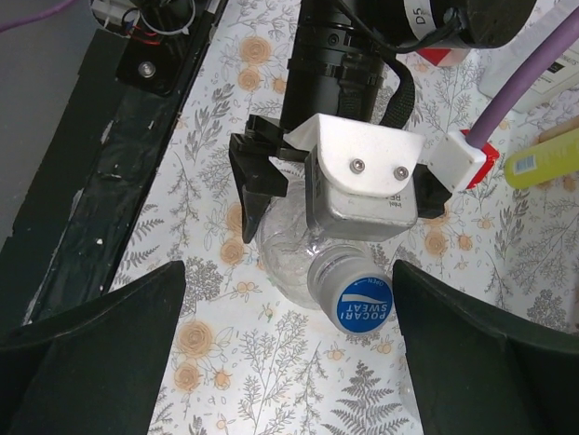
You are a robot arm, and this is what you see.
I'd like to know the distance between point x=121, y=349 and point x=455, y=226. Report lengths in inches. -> Point x=121, y=349 and point x=455, y=226 sit about 17.5 inches from each other.
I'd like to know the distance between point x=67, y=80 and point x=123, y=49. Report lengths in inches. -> Point x=67, y=80 and point x=123, y=49 sit about 3.0 inches from each other.
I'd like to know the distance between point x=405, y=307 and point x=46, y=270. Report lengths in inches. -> Point x=405, y=307 and point x=46, y=270 sit about 16.4 inches from each other.
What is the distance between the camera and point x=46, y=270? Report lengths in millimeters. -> Measured from the camera, point x=46, y=270 is 403 millimeters away.
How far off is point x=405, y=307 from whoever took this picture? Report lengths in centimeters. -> The z-distance from the camera to point x=405, y=307 is 13.0 centimeters.
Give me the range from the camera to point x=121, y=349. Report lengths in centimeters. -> Relative to the camera, point x=121, y=349 sits at a depth of 9.4 centimeters.
